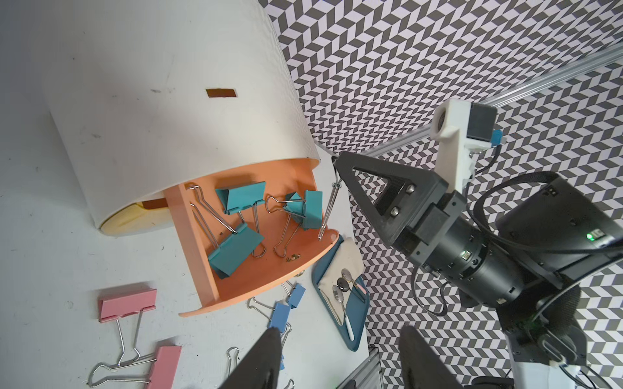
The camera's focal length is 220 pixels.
**Question:** At what distance from the camera does the spot at (x=81, y=274) appear?
**Answer:** It's about 0.255 m away.

**Question:** What depth would a depth sensor at the camera report for the spot at (x=130, y=352)?
**Answer:** About 0.275 m from the camera.

**Question:** Depth of the spot at (x=527, y=121) from the viewer?
**Answer:** I'd say 0.692 m.

